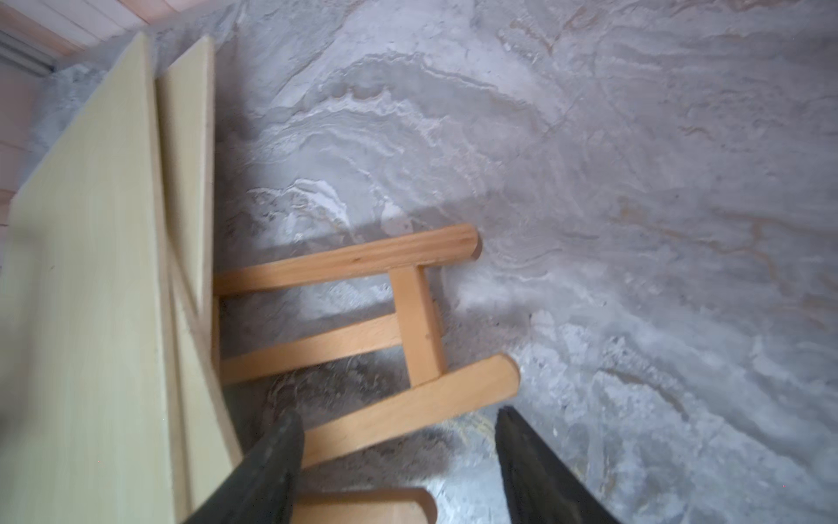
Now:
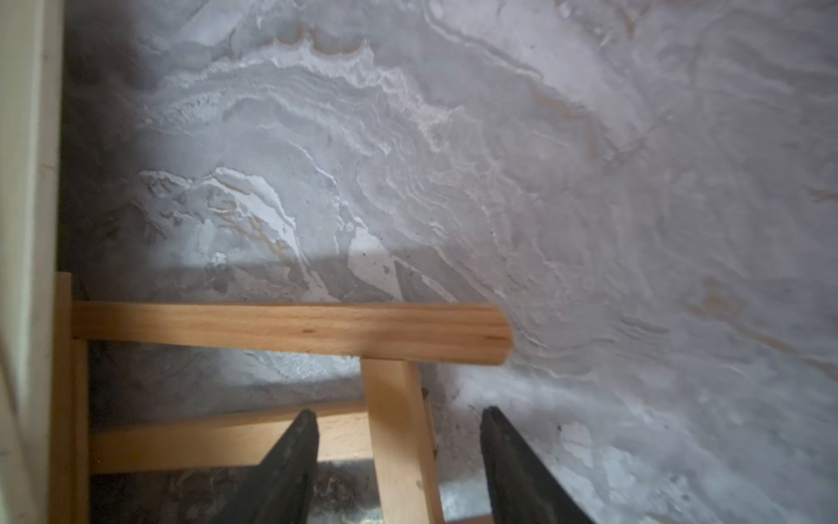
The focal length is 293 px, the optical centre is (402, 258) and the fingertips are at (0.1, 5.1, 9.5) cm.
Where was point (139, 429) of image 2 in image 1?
[250, 352]
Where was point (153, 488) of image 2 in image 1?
[257, 401]
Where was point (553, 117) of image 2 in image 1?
[506, 112]
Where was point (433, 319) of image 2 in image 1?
[432, 237]
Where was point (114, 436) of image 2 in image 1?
[235, 357]
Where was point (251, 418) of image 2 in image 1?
[322, 335]
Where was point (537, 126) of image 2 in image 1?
[496, 119]
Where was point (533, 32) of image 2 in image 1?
[488, 63]
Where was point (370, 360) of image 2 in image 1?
[395, 269]
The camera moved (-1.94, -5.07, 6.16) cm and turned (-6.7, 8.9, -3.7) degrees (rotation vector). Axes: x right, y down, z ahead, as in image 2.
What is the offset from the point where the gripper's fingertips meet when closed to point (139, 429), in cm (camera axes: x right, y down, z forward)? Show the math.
In image 1: (250, 352)
Lens distortion: small
With the camera's turn undone = (250, 352) rotated by (6.7, -8.9, 3.7) degrees = (187, 311)
Disparity in y = 311 - 429 = -118 px
Pixels from centre = 311 - 258 = 53 px
Depth = (focal length * move down - pixels from centre * move ahead) / disparity = (293 * (-5.07) - 53 * 6.16) / (-118) = (-1485.51 - 326.48) / (-118) = -1811.99 / (-118) = 15.4 cm
Right of the camera: about -13.9 cm
Down from the camera: about 8.4 cm
Offset = (right, down, depth) - fingertips = (-13.9, 8.4, 15.4) - (0.1, 5.1, 9.5) = (-14.0, 3.3, 5.9) cm
Between the fingers? no
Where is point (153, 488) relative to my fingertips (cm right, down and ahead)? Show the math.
In image 1: (257, 401)
Lens distortion: small
With the camera's turn undone = (257, 401) rotated by (6.7, -8.9, 3.7) degrees = (196, 361)
Disparity in y = 361 - 488 = -127 px
Pixels from centre = 361 - 258 = 103 px
Depth = (focal length * move down - pixels from centre * move ahead) / disparity = (293 * (-5.07) - 103 * 6.16) / (-127) = (-1485.51 - 634.48) / (-127) = -2119.99 / (-127) = 16.7 cm
Right of the camera: about -14.2 cm
Down from the camera: about 12.3 cm
Offset = (right, down, depth) - fingertips = (-14.2, 12.3, 16.7) - (0.1, 5.1, 9.5) = (-14.3, 7.2, 7.2) cm
Between the fingers? no
